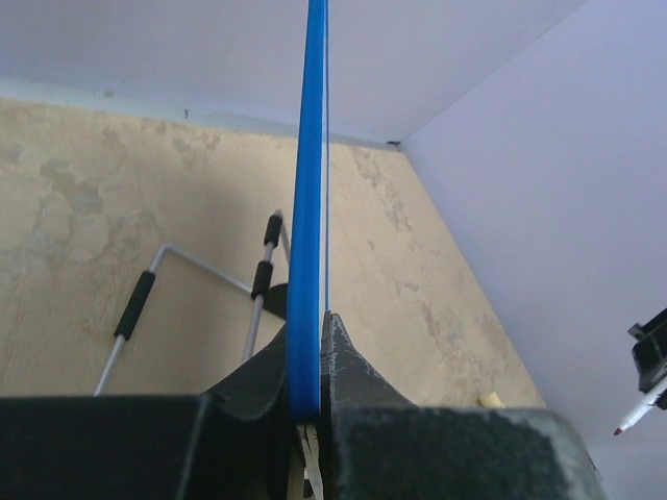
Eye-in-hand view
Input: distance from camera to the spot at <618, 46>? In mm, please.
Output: ~704mm
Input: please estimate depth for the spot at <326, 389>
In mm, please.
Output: ~78mm
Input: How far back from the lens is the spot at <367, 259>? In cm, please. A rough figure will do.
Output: ~56cm
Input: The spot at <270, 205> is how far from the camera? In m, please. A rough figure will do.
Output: ~0.46m
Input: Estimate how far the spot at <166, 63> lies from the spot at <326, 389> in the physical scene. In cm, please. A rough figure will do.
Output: ~39cm
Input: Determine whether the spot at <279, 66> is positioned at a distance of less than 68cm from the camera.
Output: Yep
